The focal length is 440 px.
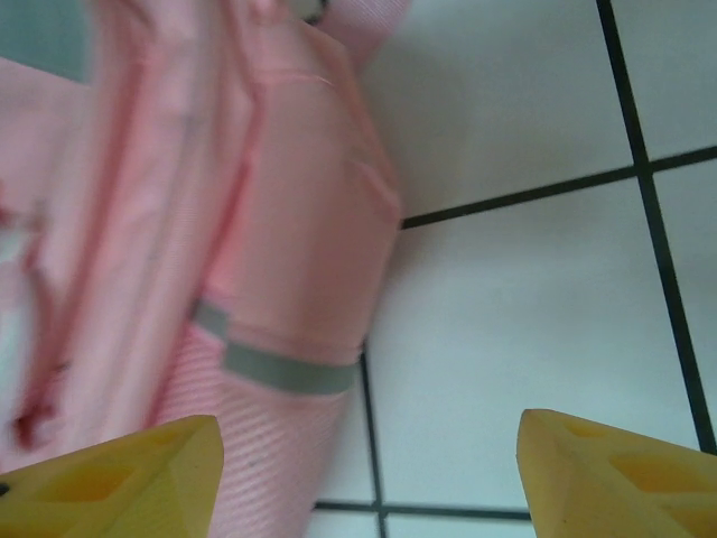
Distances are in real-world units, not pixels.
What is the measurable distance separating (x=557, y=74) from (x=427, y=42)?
0.167 feet

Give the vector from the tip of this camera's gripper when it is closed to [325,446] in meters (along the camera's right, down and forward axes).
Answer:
(-0.013, 0.023, 0.053)

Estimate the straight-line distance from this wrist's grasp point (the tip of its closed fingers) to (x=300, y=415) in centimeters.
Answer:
4.3

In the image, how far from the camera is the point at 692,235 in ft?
0.411

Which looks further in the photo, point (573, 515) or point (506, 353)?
point (506, 353)

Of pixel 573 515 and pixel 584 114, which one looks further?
pixel 584 114

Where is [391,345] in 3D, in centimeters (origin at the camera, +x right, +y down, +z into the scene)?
(1.2, 2.6, 16.2)

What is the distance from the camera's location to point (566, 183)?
14.2cm

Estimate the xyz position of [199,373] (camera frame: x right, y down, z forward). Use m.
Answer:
(-0.053, 0.033, 0.147)

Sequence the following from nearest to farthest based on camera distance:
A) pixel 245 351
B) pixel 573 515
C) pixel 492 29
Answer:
pixel 573 515, pixel 245 351, pixel 492 29

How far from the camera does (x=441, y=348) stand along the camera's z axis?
15.3 centimetres

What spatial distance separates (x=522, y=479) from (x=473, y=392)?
0.185 ft

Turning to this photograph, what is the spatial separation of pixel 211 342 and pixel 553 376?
111mm

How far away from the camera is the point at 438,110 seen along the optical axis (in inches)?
6.43

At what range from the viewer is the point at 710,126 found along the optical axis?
0.126 m

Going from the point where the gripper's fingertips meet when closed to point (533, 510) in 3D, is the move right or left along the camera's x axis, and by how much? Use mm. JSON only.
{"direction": "right", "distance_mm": 32}

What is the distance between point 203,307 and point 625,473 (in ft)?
0.414

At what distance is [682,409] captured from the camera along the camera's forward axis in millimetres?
122

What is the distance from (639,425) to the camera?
0.413ft

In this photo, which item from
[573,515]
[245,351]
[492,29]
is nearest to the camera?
[573,515]

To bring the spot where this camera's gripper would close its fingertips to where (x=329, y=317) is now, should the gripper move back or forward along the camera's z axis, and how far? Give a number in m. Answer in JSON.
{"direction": "forward", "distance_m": 0.040}

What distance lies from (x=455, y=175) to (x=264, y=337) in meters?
0.087

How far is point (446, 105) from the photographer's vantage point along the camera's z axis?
16.2cm

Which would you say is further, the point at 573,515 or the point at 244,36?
the point at 244,36

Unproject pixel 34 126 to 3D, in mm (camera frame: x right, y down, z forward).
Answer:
(-123, -56, 166)

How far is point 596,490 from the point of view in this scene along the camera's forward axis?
0.063 metres

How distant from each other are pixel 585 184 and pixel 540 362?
0.058 m
